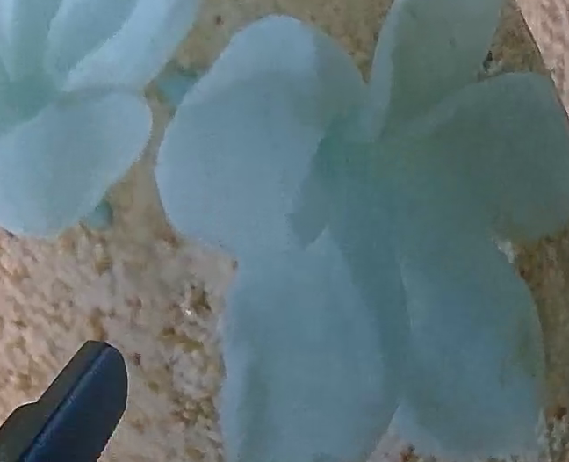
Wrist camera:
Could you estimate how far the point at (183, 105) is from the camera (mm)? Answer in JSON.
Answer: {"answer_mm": 187}
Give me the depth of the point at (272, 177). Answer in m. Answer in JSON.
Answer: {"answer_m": 0.191}
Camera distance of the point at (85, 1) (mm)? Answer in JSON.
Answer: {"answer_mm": 182}
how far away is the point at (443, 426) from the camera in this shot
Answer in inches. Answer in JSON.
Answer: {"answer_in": 7.7}
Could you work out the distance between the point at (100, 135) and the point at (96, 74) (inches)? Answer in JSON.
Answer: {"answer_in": 0.9}
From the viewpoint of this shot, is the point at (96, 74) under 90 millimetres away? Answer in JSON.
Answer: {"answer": false}
